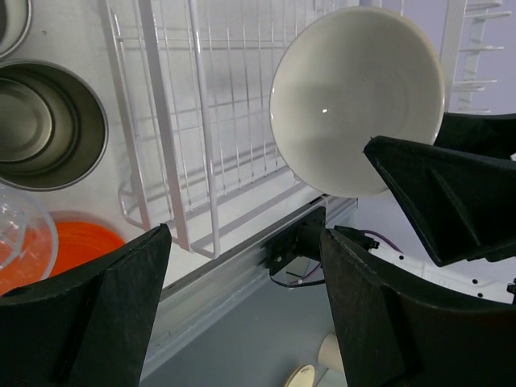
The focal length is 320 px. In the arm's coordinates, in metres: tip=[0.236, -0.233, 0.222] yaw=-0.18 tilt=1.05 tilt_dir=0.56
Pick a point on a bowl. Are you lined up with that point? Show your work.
Bowl: at (359, 78)
Where the gripper would land if lowered vertically: (62, 176)
Error right in the image ≈ 0.118 m
Error up in the image ≈ 0.079 m
Image right, in the arm's axes = (cos(yaw), sin(yaw)) = (cos(-0.18), sin(-0.18)) = (0.984, -0.179)
Image up, in the arm's axes = (-sin(yaw), cos(yaw)) = (0.179, 0.984)
Move = error right * image right + error up * image up = 0.118 * (0.984, -0.179) + 0.079 * (0.179, 0.984) = (0.130, 0.057) m
Goal = tip + move = (0.236, -0.233) + (0.130, 0.057) = (0.366, -0.176) m
Length of the move = sqrt(0.130^2 + 0.057^2) = 0.142 m
Lined up (within 0.02 m)? 0.142 >= 0.02, so no
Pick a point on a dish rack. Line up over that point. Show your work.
Dish rack: at (172, 52)
Where the gripper would land if lowered vertically: (62, 176)
Error right in the image ≈ 0.124 m
Error up in the image ≈ 0.118 m
Image right, in the arm's axes = (cos(yaw), sin(yaw)) = (cos(-0.18), sin(-0.18)) = (0.984, -0.179)
Image up, in the arm's axes = (-sin(yaw), cos(yaw)) = (0.179, 0.984)
Move = error right * image right + error up * image up = 0.124 * (0.984, -0.179) + 0.118 * (0.179, 0.984) = (0.143, 0.094) m
Goal = tip + move = (0.236, -0.233) + (0.143, 0.094) = (0.379, -0.139) m
Length of the move = sqrt(0.143^2 + 0.094^2) = 0.171 m
Lined up before moving (within 0.02 m)? 0.171 >= 0.02, so no
